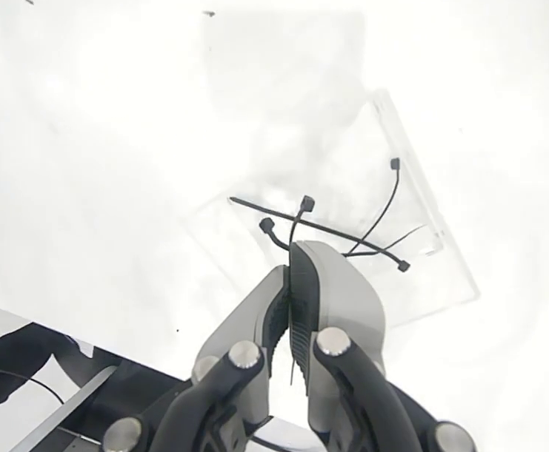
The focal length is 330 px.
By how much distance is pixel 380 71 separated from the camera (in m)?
0.143

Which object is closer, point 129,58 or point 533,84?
point 533,84

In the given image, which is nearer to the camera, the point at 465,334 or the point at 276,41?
the point at 276,41

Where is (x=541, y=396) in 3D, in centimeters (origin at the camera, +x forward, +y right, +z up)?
(19.1, 17.0, -10.9)

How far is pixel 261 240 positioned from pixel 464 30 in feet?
0.413

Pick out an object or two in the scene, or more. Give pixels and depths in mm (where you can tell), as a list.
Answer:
- shallow clear tray (456, 274)
- thin black zip tie (304, 203)
- white table (9, 120): 183 mm

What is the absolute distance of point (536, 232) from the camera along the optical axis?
0.155 metres

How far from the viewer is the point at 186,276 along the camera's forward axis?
0.668 feet

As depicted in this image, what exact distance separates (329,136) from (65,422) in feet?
2.605

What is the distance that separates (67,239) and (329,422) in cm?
19.4

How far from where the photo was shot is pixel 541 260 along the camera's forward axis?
0.523 ft

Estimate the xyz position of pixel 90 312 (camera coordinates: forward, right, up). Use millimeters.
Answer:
(232, -129, -63)

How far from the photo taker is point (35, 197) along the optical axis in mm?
200

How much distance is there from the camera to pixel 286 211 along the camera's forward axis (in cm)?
17.5

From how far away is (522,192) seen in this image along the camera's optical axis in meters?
0.150

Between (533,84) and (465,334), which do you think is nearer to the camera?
(533,84)

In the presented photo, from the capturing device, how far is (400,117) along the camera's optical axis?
0.486 ft

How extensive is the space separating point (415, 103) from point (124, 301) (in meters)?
0.206
